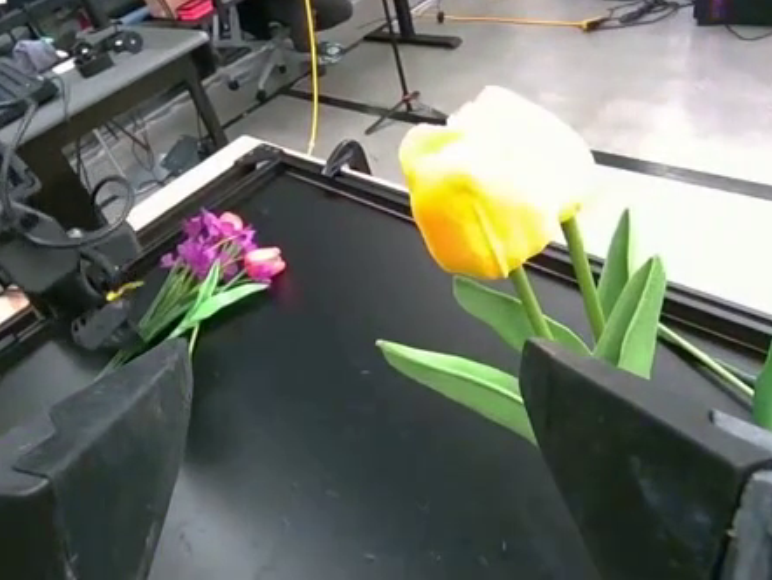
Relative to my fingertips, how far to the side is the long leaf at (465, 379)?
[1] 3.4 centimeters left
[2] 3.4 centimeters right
[2] 3.4 centimeters right
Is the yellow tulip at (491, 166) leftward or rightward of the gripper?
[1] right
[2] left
[1] right
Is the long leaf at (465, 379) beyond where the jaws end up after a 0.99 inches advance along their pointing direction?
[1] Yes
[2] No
[1] Yes
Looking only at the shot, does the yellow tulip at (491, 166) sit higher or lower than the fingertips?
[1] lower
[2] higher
[2] higher
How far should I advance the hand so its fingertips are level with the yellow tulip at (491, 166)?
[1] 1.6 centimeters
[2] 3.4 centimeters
[2] 3.4 centimeters
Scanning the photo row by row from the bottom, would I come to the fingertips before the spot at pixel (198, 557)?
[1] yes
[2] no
[2] no
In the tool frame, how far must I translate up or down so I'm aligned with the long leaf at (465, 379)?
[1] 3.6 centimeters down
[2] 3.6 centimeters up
[1] 3.6 centimeters down
